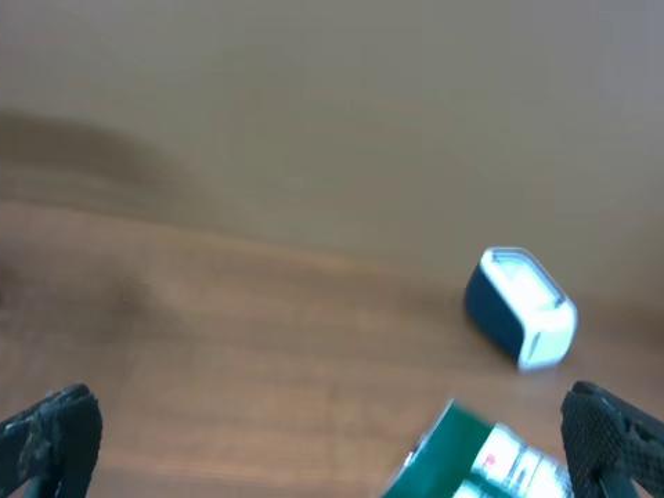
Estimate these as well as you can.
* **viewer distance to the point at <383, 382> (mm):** 418
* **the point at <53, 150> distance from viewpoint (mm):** 565
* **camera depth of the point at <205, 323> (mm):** 441
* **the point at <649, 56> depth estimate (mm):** 570
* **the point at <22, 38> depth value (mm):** 510
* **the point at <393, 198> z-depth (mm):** 630
